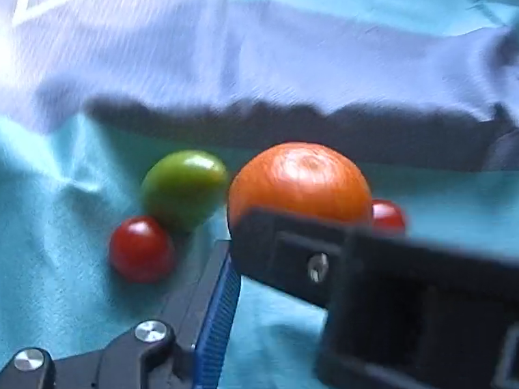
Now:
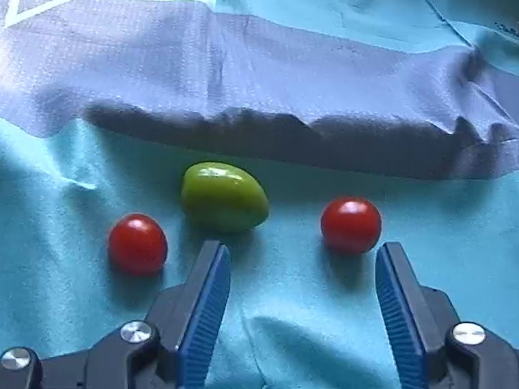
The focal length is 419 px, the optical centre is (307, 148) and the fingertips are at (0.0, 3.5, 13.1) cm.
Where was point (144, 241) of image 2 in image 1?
[146, 245]
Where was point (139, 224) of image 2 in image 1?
[141, 227]
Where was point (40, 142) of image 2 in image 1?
[42, 140]
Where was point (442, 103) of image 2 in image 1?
[477, 88]
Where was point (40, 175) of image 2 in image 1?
[38, 177]
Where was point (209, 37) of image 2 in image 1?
[224, 24]
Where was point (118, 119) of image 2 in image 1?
[122, 114]
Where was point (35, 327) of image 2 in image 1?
[27, 339]
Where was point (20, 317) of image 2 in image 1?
[14, 326]
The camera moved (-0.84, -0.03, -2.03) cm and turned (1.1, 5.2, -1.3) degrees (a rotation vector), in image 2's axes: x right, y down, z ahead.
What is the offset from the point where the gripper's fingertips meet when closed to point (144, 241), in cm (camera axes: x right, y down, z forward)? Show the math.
Match in image 1: (146, 245)
Lens distortion: large, but it mostly cancels out here
Corrected for the turn = (146, 245) rotated by (-1.1, -5.2, 1.3) degrees = (97, 253)
Disparity in x = 97 − 144 = -47 px
Pixels from centre = 97 − 307 = -210 px
Depth = (focal length × move right − pixels from centre × move ahead) / disparity = (419 × (-0.84) − (-210) × (-2.03)) / (-47) = (-351.96 − 426.3) / (-47) = -778.26 / (-47) = 16.6 cm
Right of the camera ≈ -7.0 cm
Down from the camera ≈ 3.9 cm
Offset = (right, down, depth) − fingertips = (-7.0, 3.9, 16.6) − (0.0, 3.5, 13.1) = (-7.0, 0.4, 3.5) cm
Between the fingers? no
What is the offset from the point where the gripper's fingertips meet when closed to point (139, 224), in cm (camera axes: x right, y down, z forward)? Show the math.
Match in image 1: (141, 227)
Lens distortion: large, but it mostly cancels out here
Corrected for the turn = (141, 227) rotated by (-1.1, -5.2, 1.3) degrees = (93, 234)
Disparity in x = 93 − 139 = -46 px
Pixels from centre = 93 − 307 = -214 px
Depth = (focal length × move right − pixels from centre × move ahead) / disparity = (419 × (-0.84) − (-214) × (-2.03)) / (-46) = (-351.96 − 434.42) / (-46) = -786.38 / (-46) = 17.1 cm
Right of the camera ≈ -7.4 cm
Down from the camera ≈ 3.3 cm
Offset = (right, down, depth) − fingertips = (-7.4, 3.3, 17.1) − (0.0, 3.5, 13.1) = (-7.4, -0.2, 4.0) cm
Between the fingers? no
